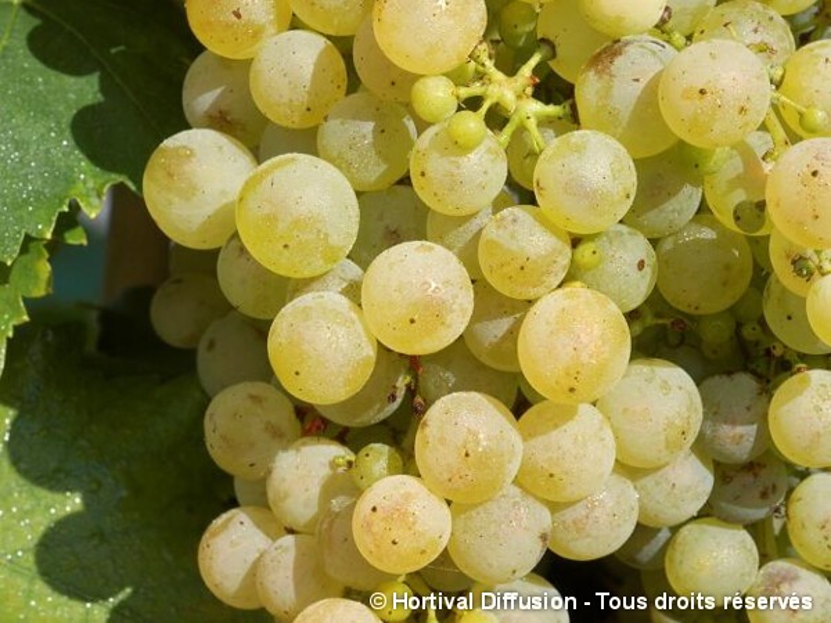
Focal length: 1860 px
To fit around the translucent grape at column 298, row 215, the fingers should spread 1.6 cm.
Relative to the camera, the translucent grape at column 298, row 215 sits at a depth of 23.8 cm.
